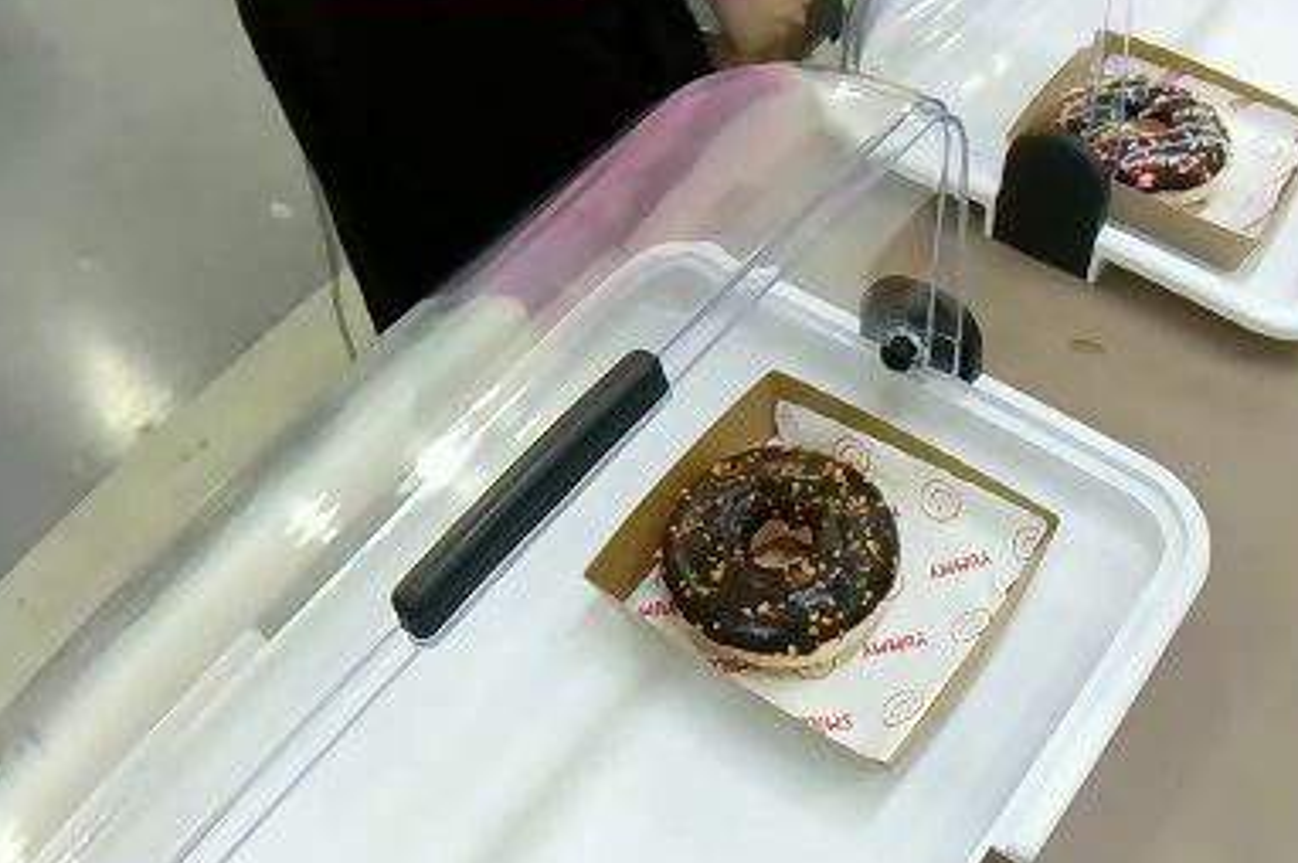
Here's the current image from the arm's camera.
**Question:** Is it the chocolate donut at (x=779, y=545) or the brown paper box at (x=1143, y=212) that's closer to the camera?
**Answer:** chocolate donut

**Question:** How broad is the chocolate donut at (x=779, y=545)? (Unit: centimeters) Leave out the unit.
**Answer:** 8.9

